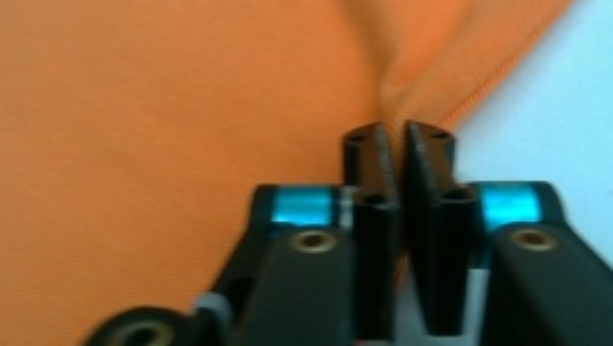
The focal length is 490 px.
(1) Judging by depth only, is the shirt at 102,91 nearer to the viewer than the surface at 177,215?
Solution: No.
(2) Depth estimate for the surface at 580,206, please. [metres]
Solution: ~0.102 m.
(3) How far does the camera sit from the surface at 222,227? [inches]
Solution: ~4.7 in.
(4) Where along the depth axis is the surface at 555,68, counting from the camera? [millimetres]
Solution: ~123 mm.
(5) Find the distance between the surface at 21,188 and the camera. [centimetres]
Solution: ~13.4 cm.
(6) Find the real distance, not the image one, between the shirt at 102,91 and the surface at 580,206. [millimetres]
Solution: ~134 mm.
